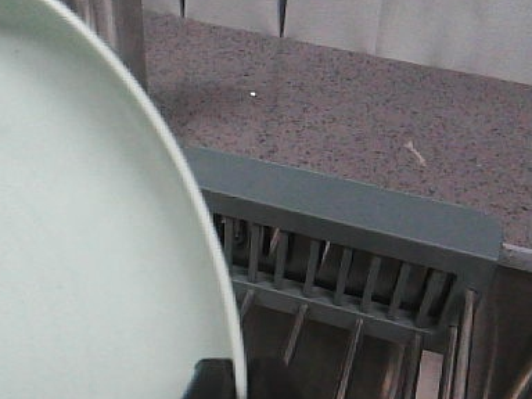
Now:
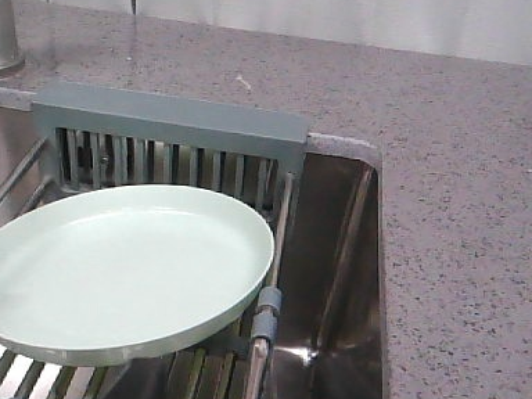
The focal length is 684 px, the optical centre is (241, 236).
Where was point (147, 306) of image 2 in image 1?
out of view
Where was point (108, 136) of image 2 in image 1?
[246, 220]
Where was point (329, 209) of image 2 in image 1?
[514, 333]
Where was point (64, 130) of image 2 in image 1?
hidden
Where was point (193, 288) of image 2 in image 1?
out of view
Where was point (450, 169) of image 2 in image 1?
out of view
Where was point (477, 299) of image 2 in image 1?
out of view
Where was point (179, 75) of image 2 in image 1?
[335, 137]
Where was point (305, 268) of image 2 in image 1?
[471, 385]
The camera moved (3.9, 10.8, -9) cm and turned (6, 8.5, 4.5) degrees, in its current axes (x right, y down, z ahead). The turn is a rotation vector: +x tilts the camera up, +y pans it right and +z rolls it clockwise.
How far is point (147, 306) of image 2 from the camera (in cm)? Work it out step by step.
Same point in image 1: out of view, so can't triangulate
Depth: about 39.7 cm
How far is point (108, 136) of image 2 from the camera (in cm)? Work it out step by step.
Same point in image 1: (246, 220)
Lens distortion: small
Without the rotation = (246, 220) rotated by (-6, -8.5, -4.5) degrees = (145, 296)
Parallax in y = 296 - 136 = 160 px
Pixels from centre = 296 - 236 = 60 px
Depth = (focal length * move down - pixels from centre * move ahead) / parallax = (684 * 10.8 - 60 * (-9)) / 160 = (7387.2 - (-540)) / 160 = 7927.2 / 160 = 49.5 cm
